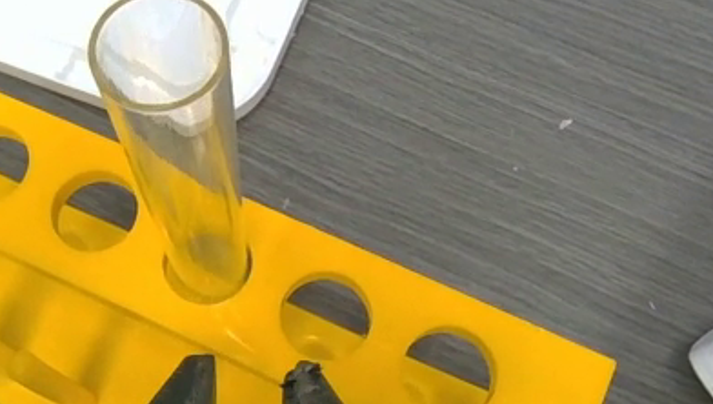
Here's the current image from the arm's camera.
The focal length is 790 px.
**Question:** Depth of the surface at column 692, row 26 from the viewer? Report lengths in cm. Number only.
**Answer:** 34

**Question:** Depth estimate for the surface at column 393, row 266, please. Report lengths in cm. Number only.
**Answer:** 19

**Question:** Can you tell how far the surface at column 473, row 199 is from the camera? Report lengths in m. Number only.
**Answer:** 0.30

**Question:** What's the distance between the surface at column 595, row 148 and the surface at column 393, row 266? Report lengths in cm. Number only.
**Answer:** 15

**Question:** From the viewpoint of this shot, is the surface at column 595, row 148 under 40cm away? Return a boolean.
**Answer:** True

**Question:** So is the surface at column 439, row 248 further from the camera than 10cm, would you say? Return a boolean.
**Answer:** True

